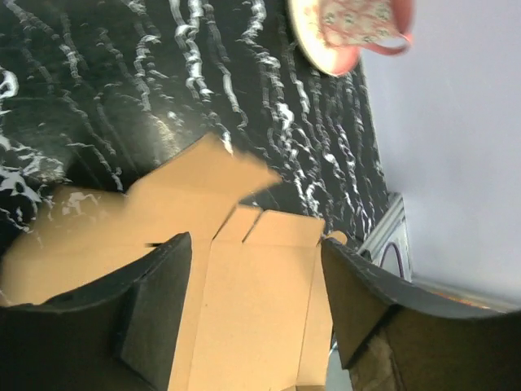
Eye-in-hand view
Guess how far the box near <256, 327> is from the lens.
48.2 centimetres
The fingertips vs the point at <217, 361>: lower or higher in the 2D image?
higher
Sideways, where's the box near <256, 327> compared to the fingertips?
0.7 centimetres left
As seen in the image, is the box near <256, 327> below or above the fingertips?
below
